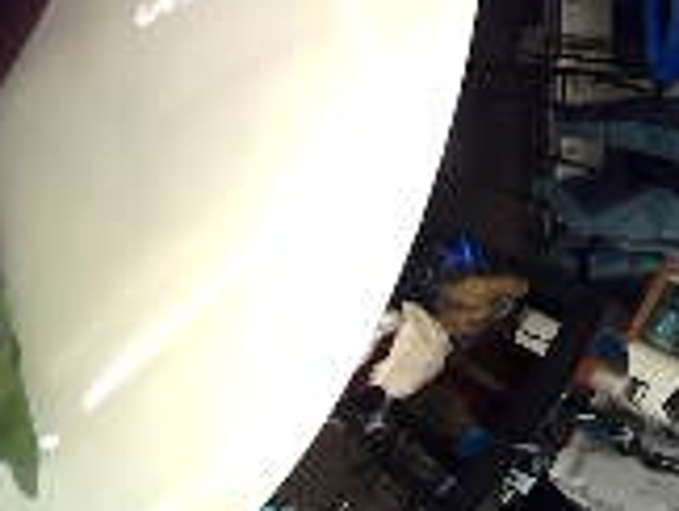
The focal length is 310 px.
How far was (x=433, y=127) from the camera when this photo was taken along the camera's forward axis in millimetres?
145

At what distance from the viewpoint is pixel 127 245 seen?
0.316ft

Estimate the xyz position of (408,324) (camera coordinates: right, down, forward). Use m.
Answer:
(0.231, 0.242, 1.060)

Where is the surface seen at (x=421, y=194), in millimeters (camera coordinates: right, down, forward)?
(43, -32, 161)

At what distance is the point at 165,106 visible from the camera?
0.084 m

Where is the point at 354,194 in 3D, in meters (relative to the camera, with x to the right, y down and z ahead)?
(0.006, -0.027, 0.137)

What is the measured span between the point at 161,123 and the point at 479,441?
2225 mm

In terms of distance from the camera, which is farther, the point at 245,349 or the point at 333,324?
the point at 333,324

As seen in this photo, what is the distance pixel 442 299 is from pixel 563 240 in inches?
26.14

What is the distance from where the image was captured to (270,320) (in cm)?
14.2

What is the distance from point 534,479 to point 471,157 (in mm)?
1327

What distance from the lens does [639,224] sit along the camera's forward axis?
697mm

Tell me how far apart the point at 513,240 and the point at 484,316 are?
1.311 metres

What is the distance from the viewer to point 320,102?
4.33 inches

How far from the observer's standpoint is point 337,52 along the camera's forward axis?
0.103 m

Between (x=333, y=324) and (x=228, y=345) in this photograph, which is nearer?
(x=228, y=345)

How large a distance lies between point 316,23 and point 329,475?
2389 mm

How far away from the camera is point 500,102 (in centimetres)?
133.6

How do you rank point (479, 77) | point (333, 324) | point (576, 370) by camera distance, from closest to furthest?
point (333, 324), point (576, 370), point (479, 77)

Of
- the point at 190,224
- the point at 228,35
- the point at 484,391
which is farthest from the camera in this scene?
the point at 484,391

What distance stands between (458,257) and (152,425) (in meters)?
1.034

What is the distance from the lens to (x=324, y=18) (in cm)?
9.4

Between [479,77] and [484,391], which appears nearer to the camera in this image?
[479,77]
